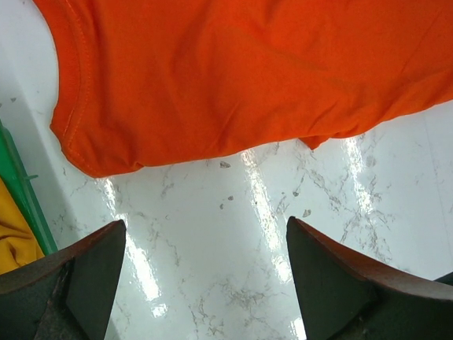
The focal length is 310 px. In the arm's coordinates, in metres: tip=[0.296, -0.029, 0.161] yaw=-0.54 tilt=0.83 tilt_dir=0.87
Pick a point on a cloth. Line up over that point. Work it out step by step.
Cloth: pixel (171, 79)
Going straight down, the gripper lands at: (179, 196)
Gap right in the picture ~ -0.007 m
Gap up in the picture ~ 0.107 m
Picture right, in the arm's axes = (cos(yaw), sin(yaw)) = (cos(-0.54), sin(-0.54)) = (0.858, -0.514)
Picture up, in the arm's axes = (-sin(yaw), cos(yaw)) = (0.514, 0.858)
Move = gap right * picture right + gap up * picture up = -0.007 * (0.858, -0.514) + 0.107 * (0.514, 0.858) = (0.049, 0.095) m
Goal = tip + move = (0.296, -0.029) + (0.049, 0.095) = (0.345, 0.066) m
Length of the move = sqrt(0.049**2 + 0.095**2) = 0.107 m
Lined up to begin with (within 0.02 m)? 0.107 >= 0.02, so no
